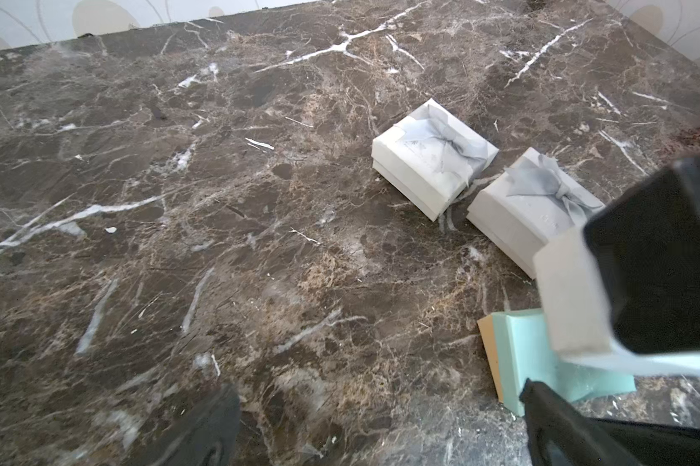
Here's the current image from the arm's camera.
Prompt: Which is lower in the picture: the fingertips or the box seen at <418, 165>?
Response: the fingertips

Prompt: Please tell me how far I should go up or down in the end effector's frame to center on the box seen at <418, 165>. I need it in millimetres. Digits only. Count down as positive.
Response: -37

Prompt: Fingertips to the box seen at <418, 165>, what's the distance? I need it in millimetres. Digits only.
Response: 155

